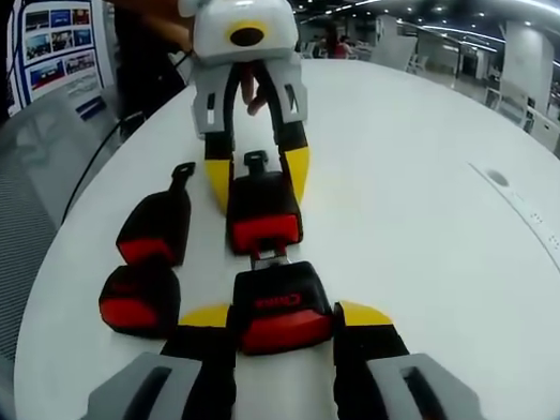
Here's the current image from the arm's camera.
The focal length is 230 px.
i need the depth for point (212, 251)
Report lengths in centimetres. Digits only.
Answer:
17.6
Along the viewing direction, how far away is point (345, 318)? Report lengths in centimetres. Digits only.
Answer:
8.9
So which is further, point (93, 226) or point (270, 143)?
Answer:
point (270, 143)
What's the range from the camera to point (205, 240)? Report lengths in centimetres. Digits only.
Answer:
18.5
